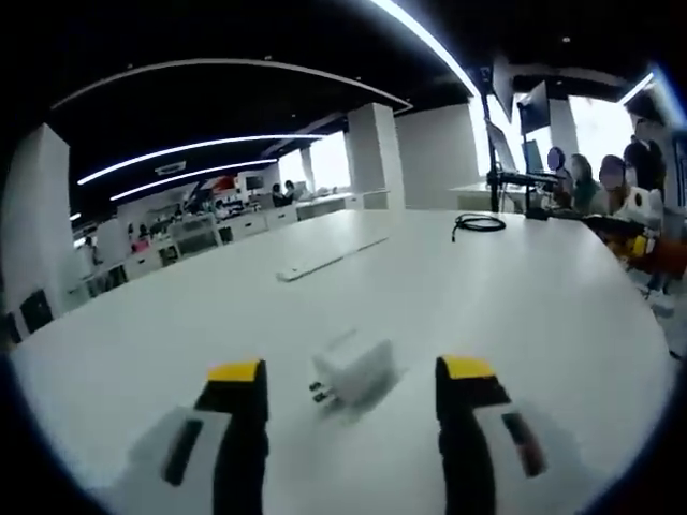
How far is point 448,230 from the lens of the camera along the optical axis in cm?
56.2

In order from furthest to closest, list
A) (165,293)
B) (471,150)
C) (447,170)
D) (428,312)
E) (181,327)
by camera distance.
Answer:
(447,170)
(471,150)
(165,293)
(181,327)
(428,312)

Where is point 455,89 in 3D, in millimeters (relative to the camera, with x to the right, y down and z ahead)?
(2144, -3304, 3196)

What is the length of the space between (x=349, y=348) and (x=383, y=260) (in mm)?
283

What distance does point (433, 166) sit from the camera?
4.594m

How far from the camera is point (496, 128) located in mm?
749

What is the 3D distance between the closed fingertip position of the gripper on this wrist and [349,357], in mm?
21

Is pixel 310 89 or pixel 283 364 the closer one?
pixel 283 364

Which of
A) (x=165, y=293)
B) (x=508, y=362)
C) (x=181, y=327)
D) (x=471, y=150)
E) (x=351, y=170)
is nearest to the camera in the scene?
(x=508, y=362)

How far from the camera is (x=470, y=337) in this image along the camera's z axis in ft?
0.589

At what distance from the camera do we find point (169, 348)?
0.210m

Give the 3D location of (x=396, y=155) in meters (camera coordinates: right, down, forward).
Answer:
(1.043, -2.152, 4.410)

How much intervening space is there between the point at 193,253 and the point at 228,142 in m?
3.949

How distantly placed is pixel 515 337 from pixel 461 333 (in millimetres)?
58

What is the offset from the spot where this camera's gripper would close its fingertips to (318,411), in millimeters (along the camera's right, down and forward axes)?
(-19, 61, 10)

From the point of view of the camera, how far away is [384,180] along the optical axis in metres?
4.265

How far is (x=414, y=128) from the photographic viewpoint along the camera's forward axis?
4.566 metres

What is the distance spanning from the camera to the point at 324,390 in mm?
138

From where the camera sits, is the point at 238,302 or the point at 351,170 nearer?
the point at 238,302

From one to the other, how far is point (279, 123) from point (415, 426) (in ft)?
17.378

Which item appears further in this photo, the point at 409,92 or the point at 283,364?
the point at 409,92

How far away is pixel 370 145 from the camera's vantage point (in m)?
4.183

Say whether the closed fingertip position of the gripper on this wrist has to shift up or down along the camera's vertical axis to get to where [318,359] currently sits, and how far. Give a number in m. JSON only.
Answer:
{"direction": "down", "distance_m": 0.020}

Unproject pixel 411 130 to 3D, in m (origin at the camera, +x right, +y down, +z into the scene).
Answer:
(1.520, -2.985, 4.633)

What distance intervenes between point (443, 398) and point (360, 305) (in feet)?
0.659

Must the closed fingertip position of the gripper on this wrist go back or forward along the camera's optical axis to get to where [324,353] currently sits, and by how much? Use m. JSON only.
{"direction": "forward", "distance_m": 0.021}

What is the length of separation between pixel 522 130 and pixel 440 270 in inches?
69.32
